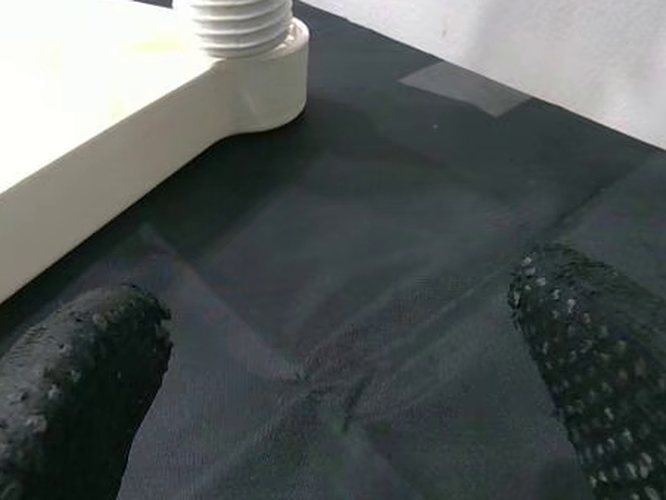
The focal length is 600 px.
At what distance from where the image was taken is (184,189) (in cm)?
23.7

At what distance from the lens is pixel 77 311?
7.9 cm

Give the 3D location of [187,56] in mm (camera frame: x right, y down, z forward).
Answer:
(-59, -78, 241)

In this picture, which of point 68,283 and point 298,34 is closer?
point 68,283

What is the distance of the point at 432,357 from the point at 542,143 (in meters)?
0.137

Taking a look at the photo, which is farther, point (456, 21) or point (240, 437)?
point (456, 21)

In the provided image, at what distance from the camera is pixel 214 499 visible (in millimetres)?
145

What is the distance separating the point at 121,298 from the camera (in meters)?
0.086

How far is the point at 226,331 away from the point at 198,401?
2.6 cm

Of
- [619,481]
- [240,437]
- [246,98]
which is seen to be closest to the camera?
[619,481]

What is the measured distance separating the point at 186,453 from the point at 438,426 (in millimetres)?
66

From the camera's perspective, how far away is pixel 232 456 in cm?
15.3

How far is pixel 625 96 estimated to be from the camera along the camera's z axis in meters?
0.323

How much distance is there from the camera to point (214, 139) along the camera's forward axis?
25.2 cm

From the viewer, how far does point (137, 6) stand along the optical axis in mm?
264

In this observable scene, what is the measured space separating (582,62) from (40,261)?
28.9 cm

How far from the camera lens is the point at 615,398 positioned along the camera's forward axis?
7.6 centimetres

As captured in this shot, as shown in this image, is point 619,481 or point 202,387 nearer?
point 619,481

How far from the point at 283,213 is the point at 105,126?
0.070 m

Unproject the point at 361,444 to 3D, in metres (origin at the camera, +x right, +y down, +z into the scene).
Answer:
(0.007, 0.050, 0.156)

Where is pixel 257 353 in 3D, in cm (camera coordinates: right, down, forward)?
(-2.3, 3.1, 17.7)

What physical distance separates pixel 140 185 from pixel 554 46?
24.2cm

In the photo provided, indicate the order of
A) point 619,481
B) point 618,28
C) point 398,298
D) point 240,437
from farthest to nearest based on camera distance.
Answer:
point 618,28, point 398,298, point 240,437, point 619,481
